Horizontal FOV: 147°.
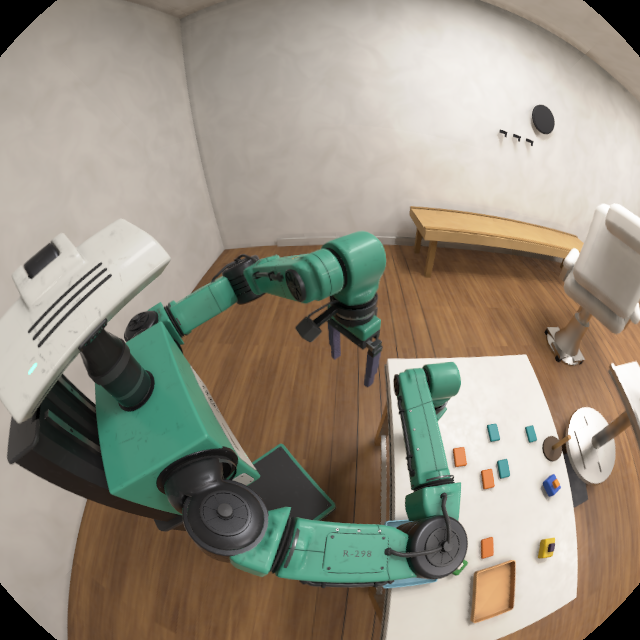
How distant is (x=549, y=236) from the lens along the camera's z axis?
199.2 centimetres

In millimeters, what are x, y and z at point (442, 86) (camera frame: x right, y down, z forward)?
(1257, -2396, 1531)

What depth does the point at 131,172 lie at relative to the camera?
4.545 ft

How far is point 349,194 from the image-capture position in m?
2.577

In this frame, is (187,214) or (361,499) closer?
(361,499)

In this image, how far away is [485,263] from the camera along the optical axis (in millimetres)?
2525

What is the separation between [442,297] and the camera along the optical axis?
2114 millimetres

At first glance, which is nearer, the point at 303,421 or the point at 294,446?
the point at 294,446

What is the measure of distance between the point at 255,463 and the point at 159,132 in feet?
9.168

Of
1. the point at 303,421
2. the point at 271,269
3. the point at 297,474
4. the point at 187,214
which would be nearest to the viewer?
the point at 271,269

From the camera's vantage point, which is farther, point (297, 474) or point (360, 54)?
point (360, 54)

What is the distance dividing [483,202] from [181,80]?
149.99 inches

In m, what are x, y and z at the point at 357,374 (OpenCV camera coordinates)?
(0.247, 0.360, 1.609)

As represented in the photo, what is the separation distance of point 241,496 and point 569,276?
220.1 centimetres

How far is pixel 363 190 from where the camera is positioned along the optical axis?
2.525 metres

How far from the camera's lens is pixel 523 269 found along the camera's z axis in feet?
7.926

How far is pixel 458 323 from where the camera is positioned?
185.9 centimetres

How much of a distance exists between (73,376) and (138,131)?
2008 millimetres

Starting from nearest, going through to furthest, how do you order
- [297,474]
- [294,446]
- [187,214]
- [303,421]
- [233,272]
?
[233,272] → [297,474] → [294,446] → [303,421] → [187,214]

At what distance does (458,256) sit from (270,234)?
93.24 inches

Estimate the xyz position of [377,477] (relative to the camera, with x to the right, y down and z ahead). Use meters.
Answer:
(0.301, 0.826, 1.106)

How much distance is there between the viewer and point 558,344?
1.457 metres

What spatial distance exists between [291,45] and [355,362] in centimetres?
310.4
